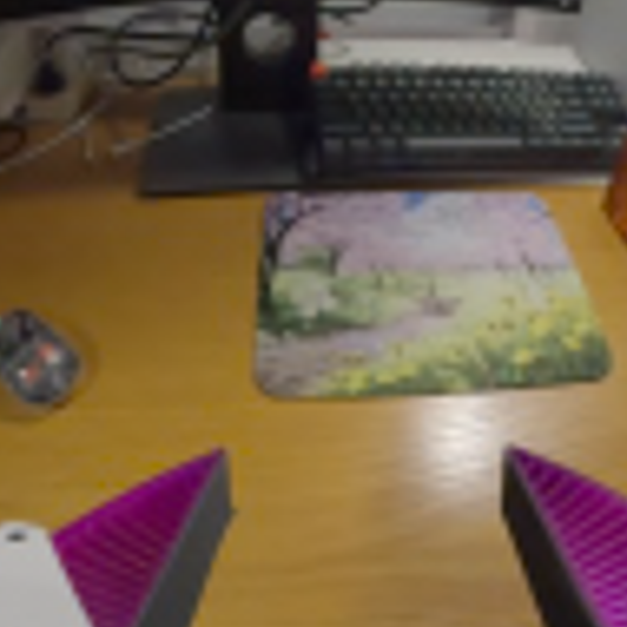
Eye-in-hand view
<question>Range to the spot at pixel column 617, row 42? A rough figure will do.</question>
<answer>About 55 cm</answer>
<question>Give the pixel coordinates of the black keyboard. (Use 'skip' if it's out of view.)</question>
<answer>column 465, row 115</answer>
<question>So how far away from us is the patterned mouse mat at column 432, row 293 in this picture? A rough figure will do. (Use 'skip' if it's out of view.)</question>
<answer>About 44 cm</answer>
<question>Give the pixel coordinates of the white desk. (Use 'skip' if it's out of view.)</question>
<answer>skip</answer>
<question>How much larger is the depth of the spot at pixel column 174, row 359 than that of the wooden desk at column 29, row 498? A rough figure will do. (Use 'skip' if it's out of view.)</question>
<answer>About 8 cm</answer>
<question>Determine whether the spot at pixel column 115, row 465 or the spot at pixel column 56, row 49 is closer to the camera.</question>
<answer>The spot at pixel column 115, row 465</answer>
